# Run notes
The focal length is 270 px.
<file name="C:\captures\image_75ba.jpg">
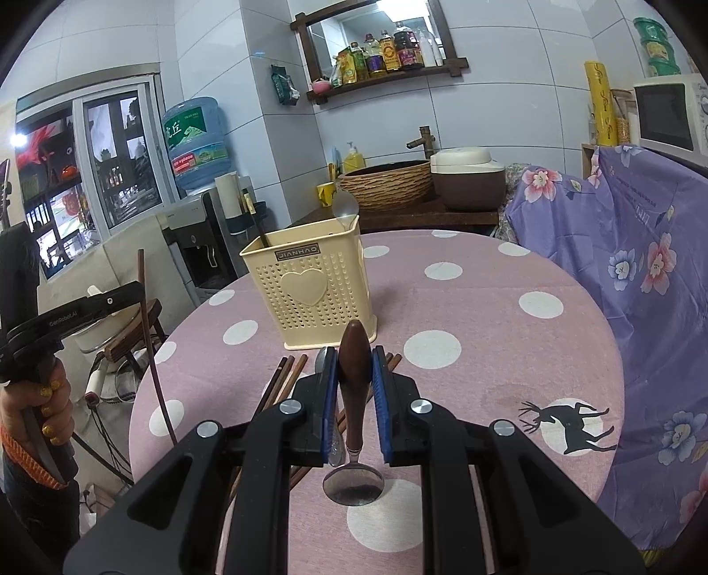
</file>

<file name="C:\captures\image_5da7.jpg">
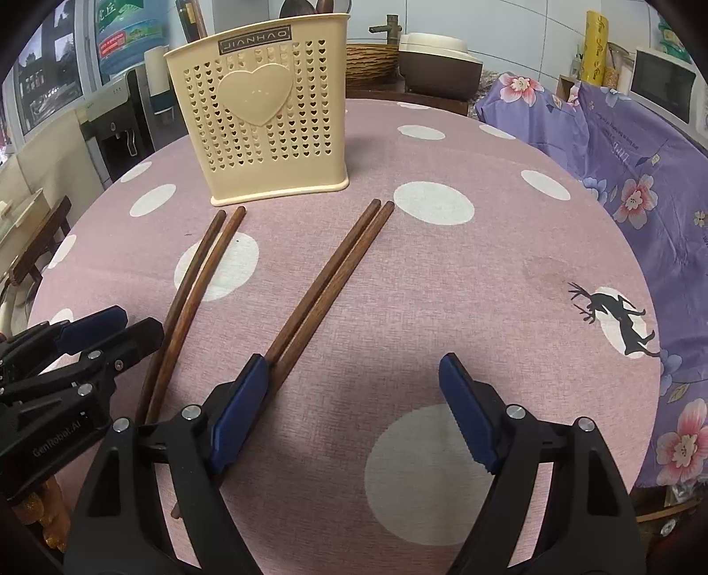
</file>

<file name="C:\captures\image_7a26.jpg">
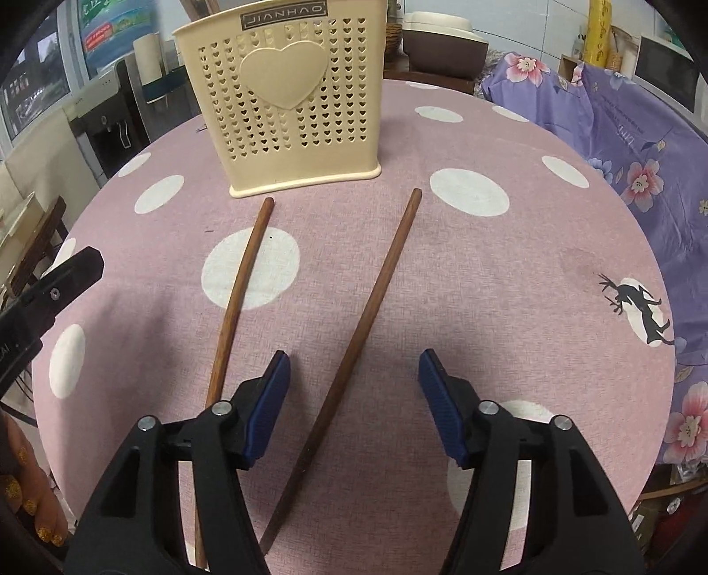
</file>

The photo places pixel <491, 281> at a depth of 5.9 inches.
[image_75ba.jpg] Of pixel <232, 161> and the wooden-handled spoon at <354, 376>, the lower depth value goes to the wooden-handled spoon at <354, 376>.
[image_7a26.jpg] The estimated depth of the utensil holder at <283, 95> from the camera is 5.7 inches.
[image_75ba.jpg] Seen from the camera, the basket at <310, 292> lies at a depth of 12.6 inches.
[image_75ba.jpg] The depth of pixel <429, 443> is 2.4 inches.
